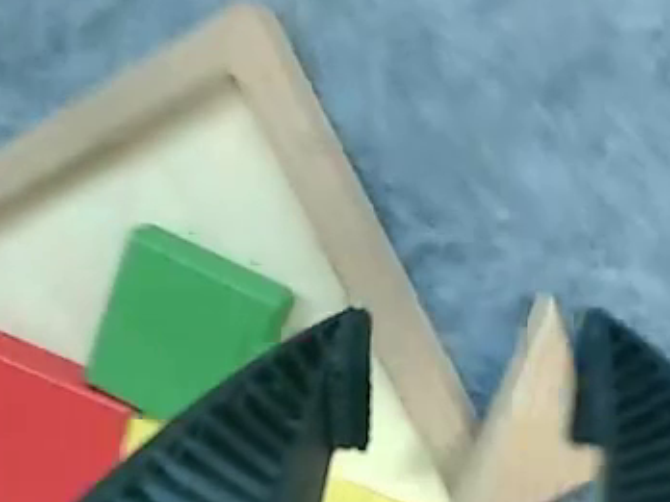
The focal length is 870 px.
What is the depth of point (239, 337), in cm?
16.8
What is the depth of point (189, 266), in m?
0.168
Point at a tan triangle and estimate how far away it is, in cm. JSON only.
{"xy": [526, 462], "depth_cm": 15.8}
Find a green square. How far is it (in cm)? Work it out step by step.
Position in the image: (193, 316)
Edge pixels: (145, 414), (219, 255)
Size in pixels = √((219 - 145)² + (414 - 255)²) = 175 px
Physical size ≈ 3.7 cm
Distance from the camera = focal length · physical size / size in pixels = 870 · 3.7 / 175 = 18.4 cm
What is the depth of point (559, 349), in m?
0.160
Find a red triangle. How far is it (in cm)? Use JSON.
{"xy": [29, 437], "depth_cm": 18.3}
